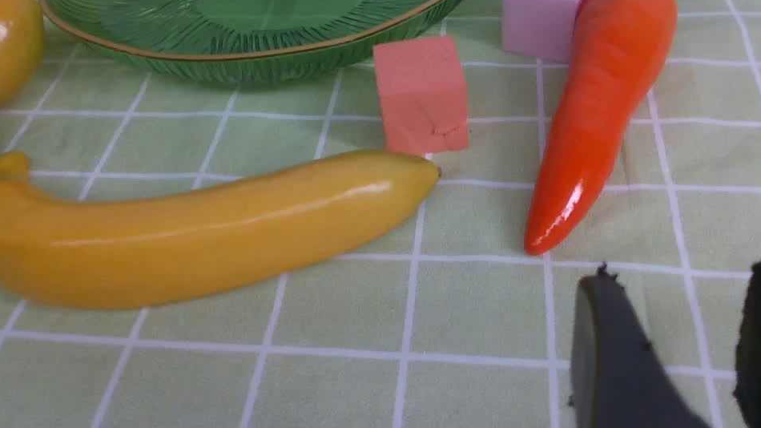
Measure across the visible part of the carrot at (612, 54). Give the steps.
True size: about 3.8 cm
Edges: (573, 40), (660, 71)
Apparent size = sqrt((660 - 573)^2 + (71 - 40)^2) = 92 px
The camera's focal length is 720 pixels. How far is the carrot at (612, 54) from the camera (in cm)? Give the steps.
Distance = focal length * true size / apparent size = 720 * 3.8 / 92 = 29.7 cm
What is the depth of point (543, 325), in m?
0.25
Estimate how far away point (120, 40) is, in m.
0.38
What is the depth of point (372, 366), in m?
0.24
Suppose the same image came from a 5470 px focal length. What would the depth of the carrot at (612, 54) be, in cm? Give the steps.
Distance = focal length * true size / apparent size = 5470 * 3.8 / 92 = 225.9 cm
